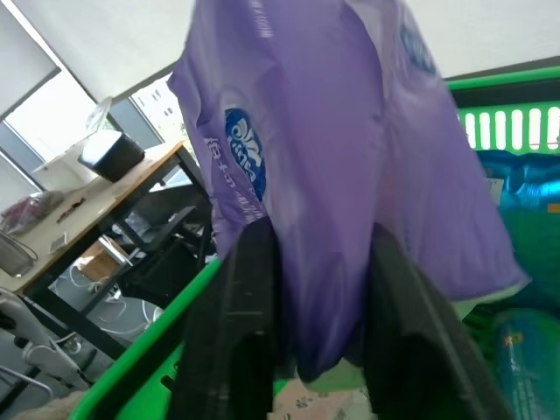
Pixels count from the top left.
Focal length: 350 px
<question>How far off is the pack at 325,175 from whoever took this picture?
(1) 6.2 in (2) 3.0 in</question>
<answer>(2)</answer>
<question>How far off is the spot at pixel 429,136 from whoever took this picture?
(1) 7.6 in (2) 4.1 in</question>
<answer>(2)</answer>
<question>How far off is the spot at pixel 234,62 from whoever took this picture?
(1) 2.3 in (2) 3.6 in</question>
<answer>(2)</answer>
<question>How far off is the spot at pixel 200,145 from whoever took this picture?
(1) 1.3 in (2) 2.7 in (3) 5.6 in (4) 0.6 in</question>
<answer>(3)</answer>
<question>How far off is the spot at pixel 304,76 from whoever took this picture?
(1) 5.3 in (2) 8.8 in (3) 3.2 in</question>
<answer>(3)</answer>
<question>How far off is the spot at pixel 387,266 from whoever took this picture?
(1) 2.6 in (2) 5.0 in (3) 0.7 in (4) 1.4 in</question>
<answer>(1)</answer>
